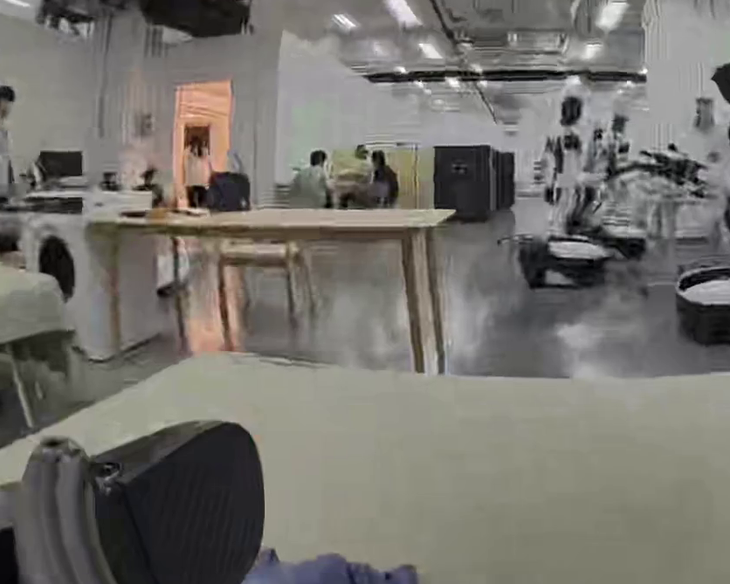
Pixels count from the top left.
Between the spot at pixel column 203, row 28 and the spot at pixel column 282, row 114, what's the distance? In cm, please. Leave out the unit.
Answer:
184
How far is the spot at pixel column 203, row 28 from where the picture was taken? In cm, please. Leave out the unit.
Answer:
666
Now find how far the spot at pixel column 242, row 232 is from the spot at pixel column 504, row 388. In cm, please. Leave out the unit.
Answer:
134
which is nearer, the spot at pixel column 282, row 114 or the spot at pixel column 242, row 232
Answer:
spot at pixel column 242, row 232
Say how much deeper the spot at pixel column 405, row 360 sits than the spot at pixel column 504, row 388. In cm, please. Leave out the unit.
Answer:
154
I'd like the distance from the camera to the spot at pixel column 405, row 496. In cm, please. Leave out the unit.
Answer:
73
